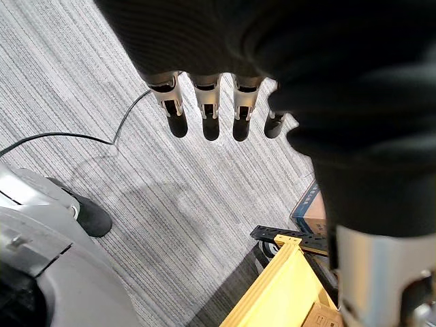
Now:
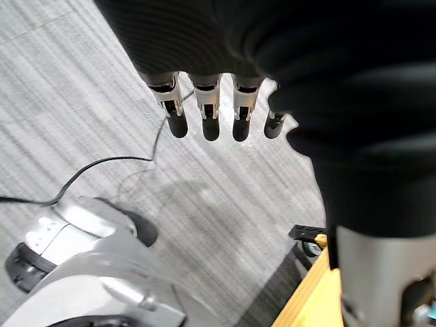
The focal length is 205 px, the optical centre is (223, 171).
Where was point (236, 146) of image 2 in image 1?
[206, 143]
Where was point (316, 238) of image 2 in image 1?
[275, 239]
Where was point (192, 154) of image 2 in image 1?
[159, 146]
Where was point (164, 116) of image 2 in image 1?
[132, 103]
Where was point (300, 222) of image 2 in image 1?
[262, 223]
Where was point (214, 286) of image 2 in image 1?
[169, 282]
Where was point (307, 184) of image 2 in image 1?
[273, 187]
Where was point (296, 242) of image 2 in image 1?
[257, 242]
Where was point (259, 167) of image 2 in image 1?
[228, 165]
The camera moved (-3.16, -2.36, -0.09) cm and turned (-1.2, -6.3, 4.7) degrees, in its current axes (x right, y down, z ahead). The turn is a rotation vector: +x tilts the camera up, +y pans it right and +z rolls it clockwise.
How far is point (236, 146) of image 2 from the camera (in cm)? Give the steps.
Match in image 1: (206, 143)
Lens distortion: small
With the camera's turn undone = (206, 143) rotated by (1.2, 6.3, -4.7) degrees = (226, 139)
Parallax in x = 226 - 236 = -10 px
Pixels from centre = 226 - 223 = 3 px
Depth = (focal length · move right - pixels from centre · move ahead) / parallax = (205 · (-3.16) - 3 · (-0.09)) / (-10) = (-647.8 - (-0.27)) / (-10) = -647.53 / (-10) = 64.8 cm
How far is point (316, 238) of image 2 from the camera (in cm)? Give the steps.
Match in image 1: (275, 239)
Lens distortion: small
With the camera's turn undone = (275, 239) rotated by (1.2, 6.3, -4.7) degrees = (305, 231)
Parallax in x = 305 - 316 = -11 px
Pixels from centre = 305 - 223 = 82 px
Depth = (focal length · move right - pixels from centre · move ahead) / parallax = (205 · (-3.16) - 82 · (-0.09)) / (-11) = (-647.8 - (-7.38)) / (-11) = -640.42 / (-11) = 58.2 cm
